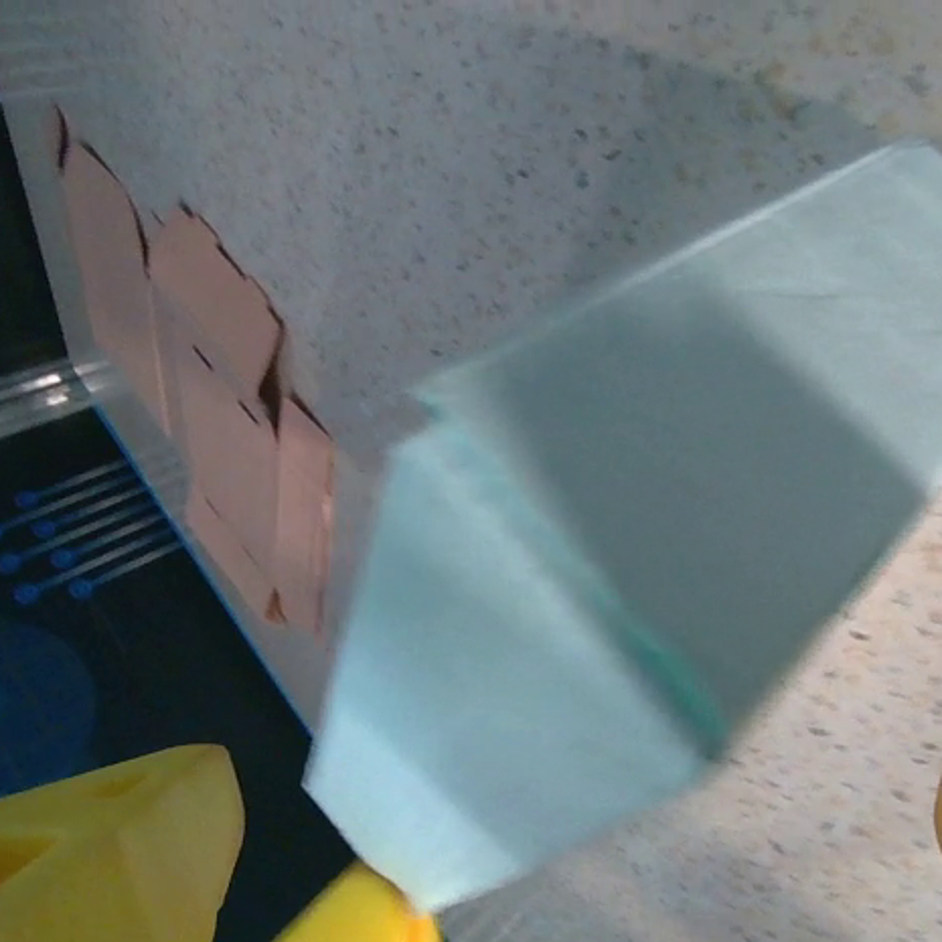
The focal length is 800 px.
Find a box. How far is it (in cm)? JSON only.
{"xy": [675, 507], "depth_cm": 7.1}
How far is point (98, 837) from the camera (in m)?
0.070
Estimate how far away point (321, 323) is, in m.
0.321
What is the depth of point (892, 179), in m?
0.116
